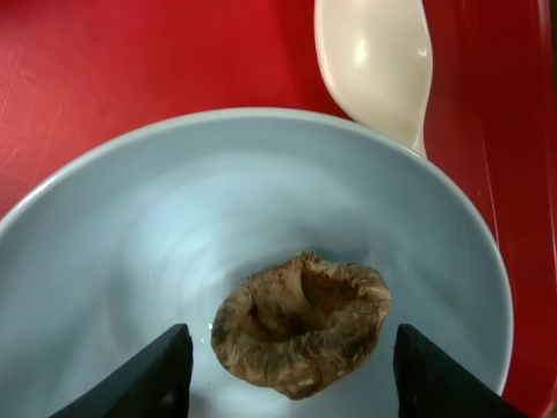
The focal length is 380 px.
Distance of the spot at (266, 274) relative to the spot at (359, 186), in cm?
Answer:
3.7 cm
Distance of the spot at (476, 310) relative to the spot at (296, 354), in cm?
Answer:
4.6 cm
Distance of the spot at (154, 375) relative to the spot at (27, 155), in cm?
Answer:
7.2 cm
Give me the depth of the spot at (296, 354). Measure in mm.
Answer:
94 mm
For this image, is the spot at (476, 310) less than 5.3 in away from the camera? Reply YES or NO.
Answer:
YES
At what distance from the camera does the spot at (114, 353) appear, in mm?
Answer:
114 mm
